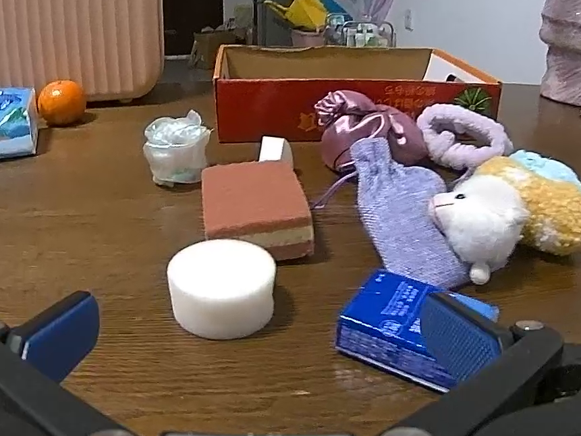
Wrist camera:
Input: What gripper opening do I need for the white round sponge at pixel (220, 282)? (Unit: metres) Round it.
Output: approx. 0.06 m
Input: Who is nearer to the camera, the pink suitcase at pixel (67, 2) or the white round sponge at pixel (220, 282)?
Output: the white round sponge
Input: Estimate the real-world distance between the white round sponge at pixel (220, 282) and the pink suitcase at pixel (67, 2). (Unit: metres) Round it.
Output: approx. 0.51 m
Input: depth of the blue tissue pack at pixel (378, 331)
(Unit: metres) Round it.
Output: approx. 0.23 m
